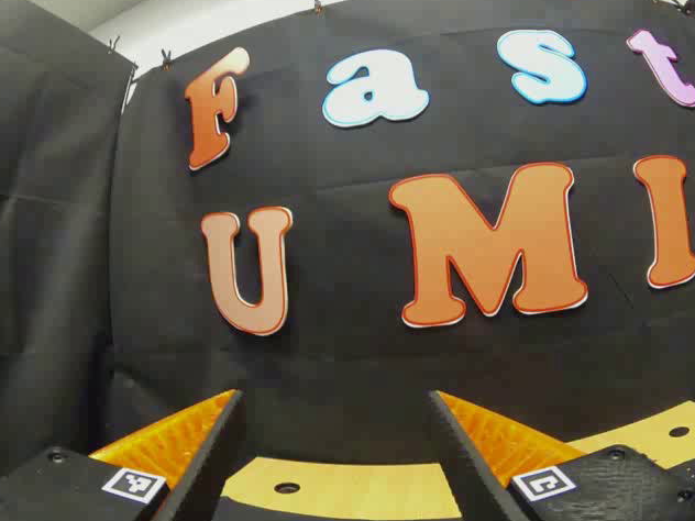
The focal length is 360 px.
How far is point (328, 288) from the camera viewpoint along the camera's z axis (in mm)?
700

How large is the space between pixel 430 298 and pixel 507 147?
364 mm

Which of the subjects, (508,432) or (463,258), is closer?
(508,432)

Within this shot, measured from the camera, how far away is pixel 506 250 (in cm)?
60.9

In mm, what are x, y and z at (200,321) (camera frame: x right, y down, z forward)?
(-352, 170, 783)

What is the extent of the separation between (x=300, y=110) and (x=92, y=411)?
99.0 centimetres

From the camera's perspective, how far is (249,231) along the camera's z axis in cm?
74.3

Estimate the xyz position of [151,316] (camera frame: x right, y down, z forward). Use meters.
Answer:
(-0.490, 0.163, 0.776)

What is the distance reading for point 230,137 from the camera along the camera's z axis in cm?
76.2

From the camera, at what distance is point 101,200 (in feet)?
2.416

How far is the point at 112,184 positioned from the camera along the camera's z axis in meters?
0.785

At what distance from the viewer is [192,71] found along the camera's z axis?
2.580ft

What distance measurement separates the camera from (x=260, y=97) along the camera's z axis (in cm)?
74.1

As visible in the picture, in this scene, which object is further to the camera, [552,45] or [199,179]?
[199,179]

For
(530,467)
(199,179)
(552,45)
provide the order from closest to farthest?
(530,467) < (552,45) < (199,179)

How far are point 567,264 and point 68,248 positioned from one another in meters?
1.087

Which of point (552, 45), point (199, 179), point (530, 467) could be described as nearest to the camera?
point (530, 467)

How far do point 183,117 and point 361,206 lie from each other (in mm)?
572

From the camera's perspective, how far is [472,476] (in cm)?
8.6

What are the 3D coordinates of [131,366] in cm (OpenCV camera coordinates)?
(-56.9, 32.8, 76.8)

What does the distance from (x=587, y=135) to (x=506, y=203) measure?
10.02 inches

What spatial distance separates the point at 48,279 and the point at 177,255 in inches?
13.34

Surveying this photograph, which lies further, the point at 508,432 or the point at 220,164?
the point at 220,164
